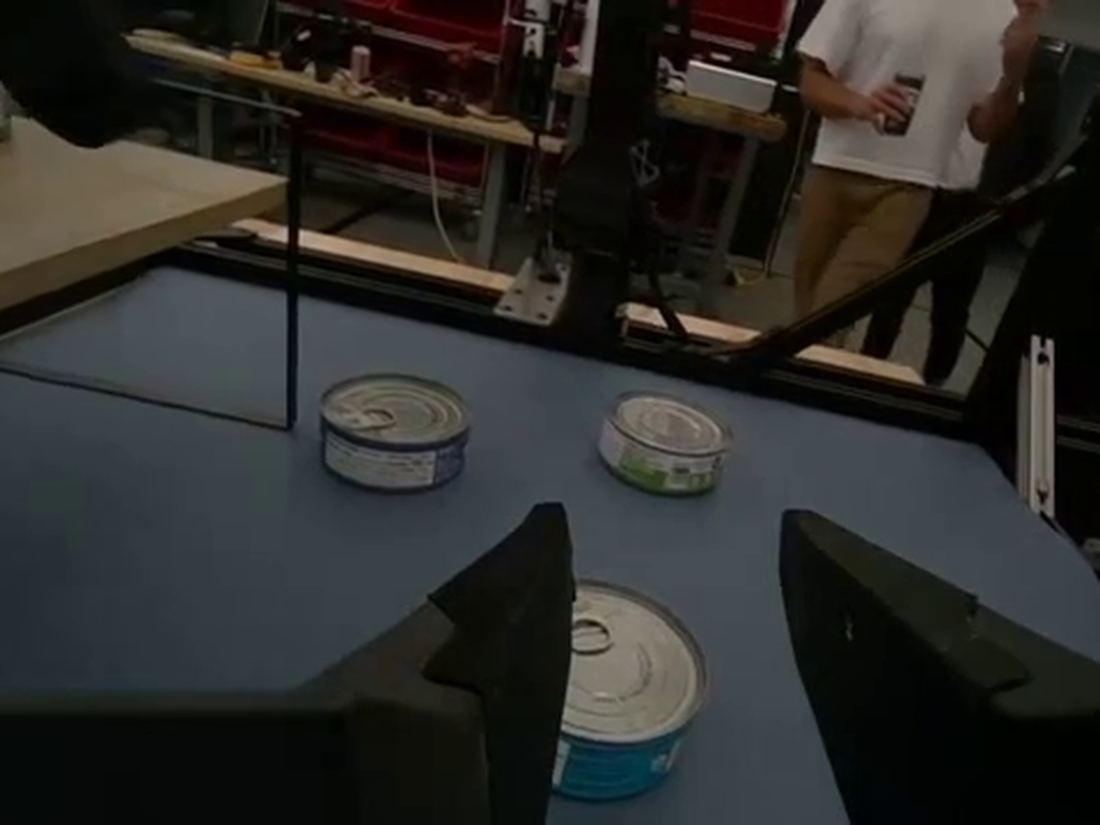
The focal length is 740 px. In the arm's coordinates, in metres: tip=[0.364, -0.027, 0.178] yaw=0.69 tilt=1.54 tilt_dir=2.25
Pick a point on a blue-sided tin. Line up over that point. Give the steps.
Blue-sided tin: pixel (629, 672)
Spot straight below the gripper: below the picture
Gap right in the picture ~ 0.024 m
Gap up in the picture ~ 0.133 m
Picture right, in the arm's axes = (cos(yaw), sin(yaw)) = (cos(0.69), sin(0.69)) = (0.771, 0.637)
Picture up, in the arm's axes = (-sin(yaw), cos(yaw)) = (-0.637, 0.771)
Move = gap right * picture right + gap up * picture up = 0.024 * (0.771, 0.637) + 0.133 * (-0.637, 0.771) = (-0.066, 0.118) m
Target = tip + move = (0.364, -0.027) + (-0.066, 0.118) = (0.298, 0.091) m
Distance to move = sqrt((-0.066)**2 + 0.118**2) = 0.135 m
Lined up before moving (within 0.02 m)? 0.135 >= 0.02, so no
